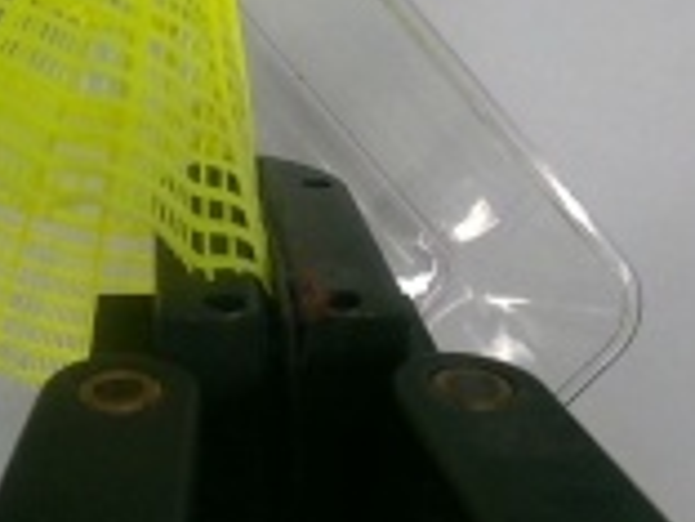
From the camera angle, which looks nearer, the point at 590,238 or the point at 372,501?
the point at 372,501

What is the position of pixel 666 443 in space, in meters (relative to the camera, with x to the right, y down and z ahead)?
(0.080, 0.047, 0.261)

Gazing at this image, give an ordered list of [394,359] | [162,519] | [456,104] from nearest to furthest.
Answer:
[162,519] < [394,359] < [456,104]

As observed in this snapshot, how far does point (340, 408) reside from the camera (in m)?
0.09

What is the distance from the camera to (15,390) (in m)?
0.21

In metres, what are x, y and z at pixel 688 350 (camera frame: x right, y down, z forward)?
(0.084, 0.023, 0.260)

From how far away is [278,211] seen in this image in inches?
4.21

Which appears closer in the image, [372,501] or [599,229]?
[372,501]

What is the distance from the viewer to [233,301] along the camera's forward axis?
9.2 cm

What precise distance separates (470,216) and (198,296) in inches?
6.11

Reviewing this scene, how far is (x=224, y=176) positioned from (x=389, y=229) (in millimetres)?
131

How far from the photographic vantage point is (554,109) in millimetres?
244

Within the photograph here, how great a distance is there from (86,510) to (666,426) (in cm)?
22.1

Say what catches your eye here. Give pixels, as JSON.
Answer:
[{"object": "held shuttlecock", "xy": [6, 104]}]

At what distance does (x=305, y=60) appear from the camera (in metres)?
0.23

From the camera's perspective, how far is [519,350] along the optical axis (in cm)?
24.7

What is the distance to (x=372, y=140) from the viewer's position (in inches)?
9.13

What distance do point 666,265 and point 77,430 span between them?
0.686ft
